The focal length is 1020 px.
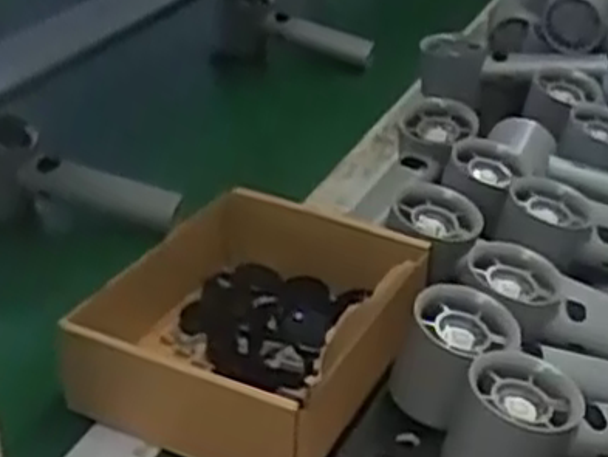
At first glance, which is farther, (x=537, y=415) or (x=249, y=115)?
(x=249, y=115)

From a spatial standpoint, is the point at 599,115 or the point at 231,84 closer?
the point at 599,115

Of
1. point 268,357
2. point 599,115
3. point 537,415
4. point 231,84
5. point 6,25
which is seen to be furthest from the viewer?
point 6,25

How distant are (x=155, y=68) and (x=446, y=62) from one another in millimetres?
334

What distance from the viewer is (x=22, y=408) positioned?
0.779 m

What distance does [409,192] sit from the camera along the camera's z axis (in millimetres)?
633

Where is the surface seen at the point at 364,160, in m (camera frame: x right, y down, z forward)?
(0.047, -0.053, 0.798)

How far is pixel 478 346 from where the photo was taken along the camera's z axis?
0.528 metres

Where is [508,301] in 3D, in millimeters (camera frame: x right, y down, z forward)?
(110, 39, 546)

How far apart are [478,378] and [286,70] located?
0.546 metres

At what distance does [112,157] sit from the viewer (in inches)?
44.45

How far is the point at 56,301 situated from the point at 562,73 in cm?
43.6

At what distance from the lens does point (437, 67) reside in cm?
86.6

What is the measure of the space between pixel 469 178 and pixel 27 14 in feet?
3.398

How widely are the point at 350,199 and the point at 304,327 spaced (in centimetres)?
18.3

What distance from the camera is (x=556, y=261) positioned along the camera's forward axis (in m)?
0.607

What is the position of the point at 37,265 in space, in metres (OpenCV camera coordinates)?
(-0.187, 0.026, 0.744)

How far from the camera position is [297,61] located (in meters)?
0.957

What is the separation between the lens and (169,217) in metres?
0.692

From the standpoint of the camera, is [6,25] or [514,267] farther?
[6,25]

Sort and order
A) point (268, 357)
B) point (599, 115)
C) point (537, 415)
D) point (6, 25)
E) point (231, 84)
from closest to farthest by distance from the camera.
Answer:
point (537, 415)
point (268, 357)
point (599, 115)
point (231, 84)
point (6, 25)

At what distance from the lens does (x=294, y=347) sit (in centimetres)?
57.1

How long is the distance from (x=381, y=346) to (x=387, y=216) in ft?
0.320
